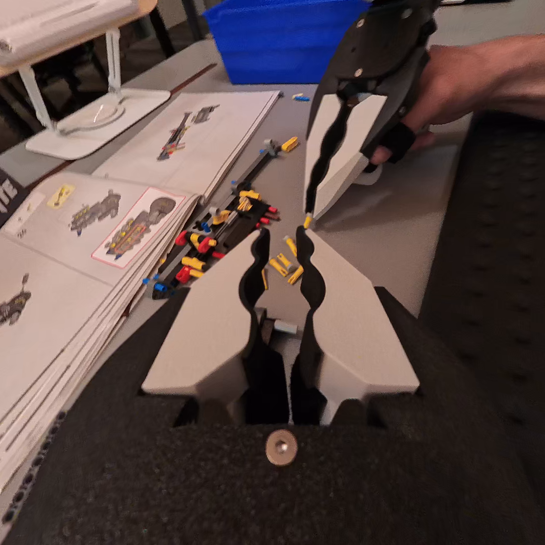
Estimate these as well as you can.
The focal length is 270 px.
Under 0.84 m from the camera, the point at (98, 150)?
Yep.
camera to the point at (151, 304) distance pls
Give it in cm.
Roughly 23.4 cm.
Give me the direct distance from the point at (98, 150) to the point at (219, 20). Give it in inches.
Roughly 10.7 in.
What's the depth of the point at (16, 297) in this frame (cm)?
Roughly 26.1 cm.
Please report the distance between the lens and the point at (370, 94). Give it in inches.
Roughly 8.2 in.
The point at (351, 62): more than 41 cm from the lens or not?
Nope.
